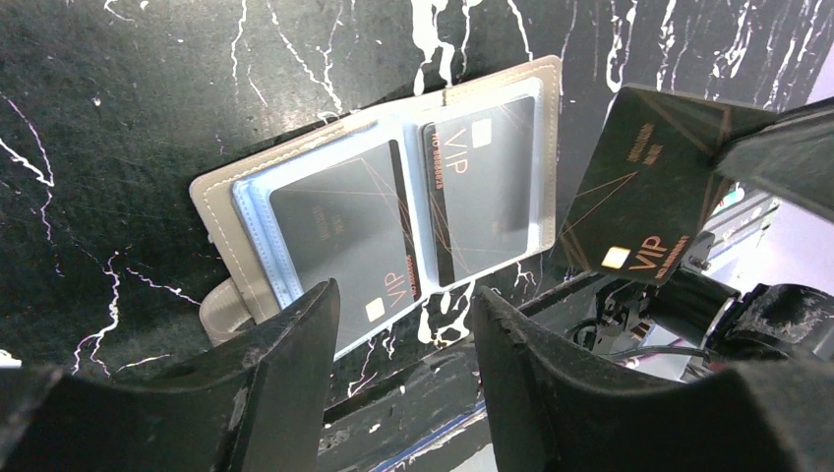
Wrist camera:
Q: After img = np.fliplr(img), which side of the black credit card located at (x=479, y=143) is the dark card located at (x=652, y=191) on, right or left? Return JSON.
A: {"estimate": "left"}
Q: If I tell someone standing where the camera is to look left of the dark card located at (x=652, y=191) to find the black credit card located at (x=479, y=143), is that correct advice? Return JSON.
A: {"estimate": "yes"}
